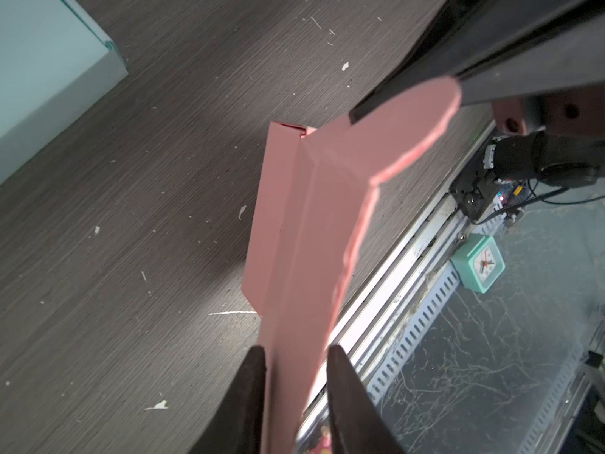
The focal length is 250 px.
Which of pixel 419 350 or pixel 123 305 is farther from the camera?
pixel 419 350

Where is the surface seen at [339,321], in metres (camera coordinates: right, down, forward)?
(0.048, 0.114, 0.339)

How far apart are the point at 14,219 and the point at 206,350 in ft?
0.673

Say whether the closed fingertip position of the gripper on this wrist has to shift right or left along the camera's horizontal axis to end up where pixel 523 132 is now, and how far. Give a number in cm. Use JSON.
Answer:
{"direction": "right", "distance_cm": 11.2}

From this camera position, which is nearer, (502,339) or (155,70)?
(155,70)

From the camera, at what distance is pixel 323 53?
0.299m

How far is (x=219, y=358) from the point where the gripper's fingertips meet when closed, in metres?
0.226

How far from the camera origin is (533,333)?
48.4 centimetres

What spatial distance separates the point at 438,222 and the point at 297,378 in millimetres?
370

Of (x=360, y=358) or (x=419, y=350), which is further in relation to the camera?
(x=419, y=350)

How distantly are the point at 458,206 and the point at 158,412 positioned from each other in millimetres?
463

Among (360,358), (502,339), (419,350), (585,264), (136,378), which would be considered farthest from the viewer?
(585,264)

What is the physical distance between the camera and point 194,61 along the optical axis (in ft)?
0.815

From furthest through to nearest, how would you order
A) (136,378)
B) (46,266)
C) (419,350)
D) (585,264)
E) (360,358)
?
(585,264)
(419,350)
(360,358)
(136,378)
(46,266)

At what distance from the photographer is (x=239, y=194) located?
27.7 cm

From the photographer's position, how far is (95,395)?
0.797 ft

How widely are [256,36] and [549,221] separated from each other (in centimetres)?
57.6

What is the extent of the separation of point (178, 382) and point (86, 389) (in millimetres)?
80

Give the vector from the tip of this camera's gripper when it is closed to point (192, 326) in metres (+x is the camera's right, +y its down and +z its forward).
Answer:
(-0.113, 0.051, 0.174)

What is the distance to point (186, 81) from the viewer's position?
0.812 ft

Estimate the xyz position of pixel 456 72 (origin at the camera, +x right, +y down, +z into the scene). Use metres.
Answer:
(0.050, -0.048, 0.083)

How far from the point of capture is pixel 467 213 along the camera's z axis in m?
0.397

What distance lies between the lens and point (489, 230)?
42.1 centimetres

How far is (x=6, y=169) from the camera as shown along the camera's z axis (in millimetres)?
196

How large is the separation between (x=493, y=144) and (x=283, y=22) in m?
0.346

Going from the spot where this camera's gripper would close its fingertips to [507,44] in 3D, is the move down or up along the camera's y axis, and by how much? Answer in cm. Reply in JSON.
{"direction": "up", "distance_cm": 9.8}

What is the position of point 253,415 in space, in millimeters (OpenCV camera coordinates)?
(-14, 48, 71)
